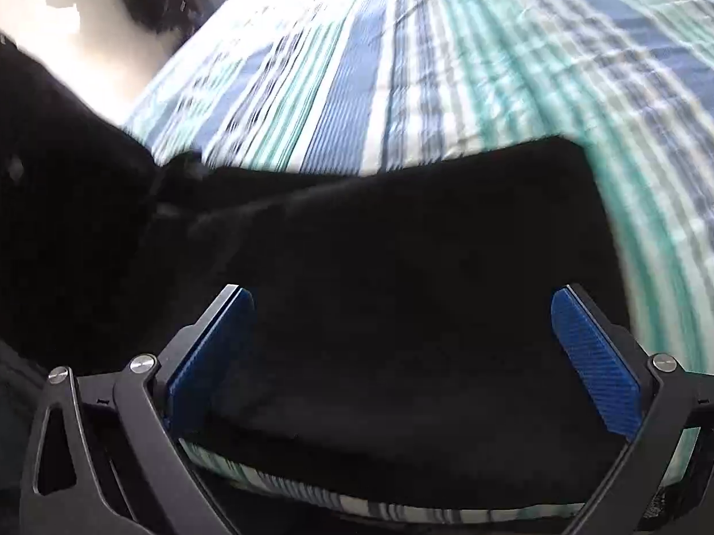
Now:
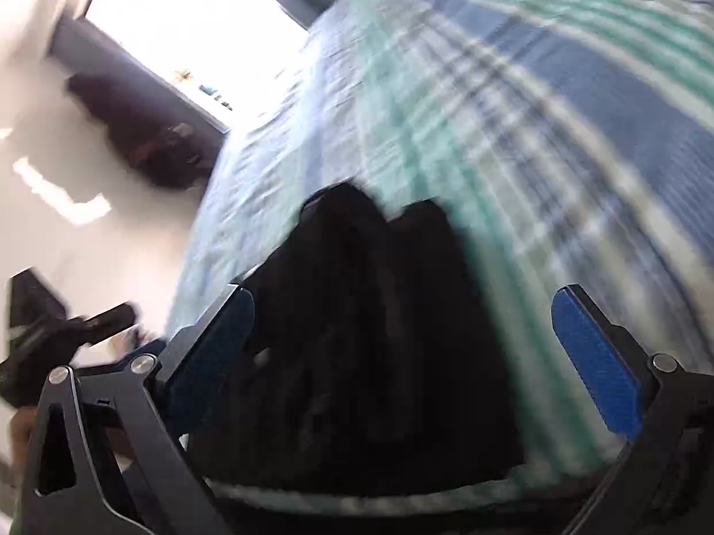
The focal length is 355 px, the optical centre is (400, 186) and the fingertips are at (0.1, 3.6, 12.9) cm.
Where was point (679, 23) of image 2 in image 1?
out of view
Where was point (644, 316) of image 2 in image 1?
out of view
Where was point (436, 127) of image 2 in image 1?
[559, 69]
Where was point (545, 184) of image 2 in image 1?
[699, 183]
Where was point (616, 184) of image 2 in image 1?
out of view
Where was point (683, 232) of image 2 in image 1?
out of view
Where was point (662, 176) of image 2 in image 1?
out of view
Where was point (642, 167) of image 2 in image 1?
out of view
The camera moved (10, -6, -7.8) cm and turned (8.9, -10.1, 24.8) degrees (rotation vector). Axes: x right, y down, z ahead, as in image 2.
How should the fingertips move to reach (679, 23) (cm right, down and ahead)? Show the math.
In image 1: out of view, so can't triangulate
Depth by eye ~ 17.5 cm
Right of the camera ~ 20.2 cm
Down from the camera ~ -11.8 cm
Offset = (right, down, depth) - fingertips = (20.2, -11.8, 17.5) - (0.1, 3.6, 12.9) = (20.1, -15.4, 4.6) cm
Is that point where the fingertips would close? no
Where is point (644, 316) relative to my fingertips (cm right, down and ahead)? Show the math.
In image 1: out of view, so can't triangulate
Depth by eye ~ 12.2 cm
Right of the camera ~ 10.8 cm
Down from the camera ~ 5.7 cm
Offset = (right, down, depth) - fingertips = (10.8, 5.7, 12.2) - (0.1, 3.6, 12.9) = (10.7, 2.1, -0.7) cm
Is that point where the fingertips would close? no
